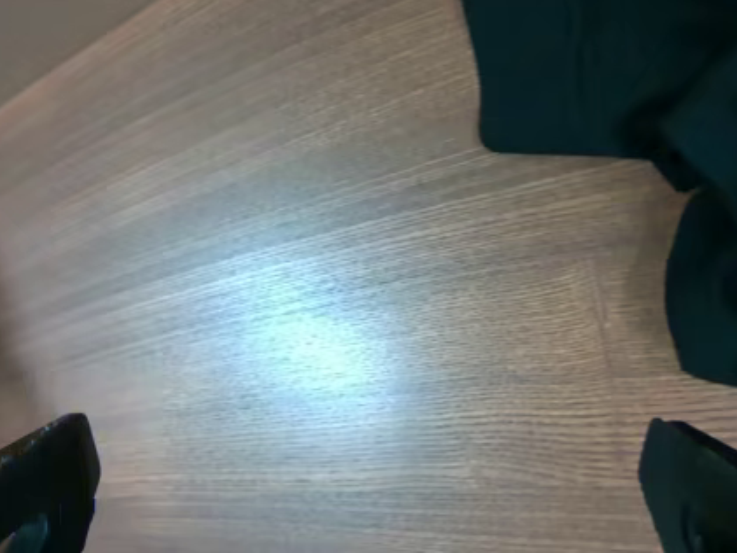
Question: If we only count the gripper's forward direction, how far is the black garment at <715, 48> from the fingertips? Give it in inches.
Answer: 5.9 inches or so.

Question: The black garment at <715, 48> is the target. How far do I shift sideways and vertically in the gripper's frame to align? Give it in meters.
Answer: It's 0.124 meters right and 0.048 meters up.

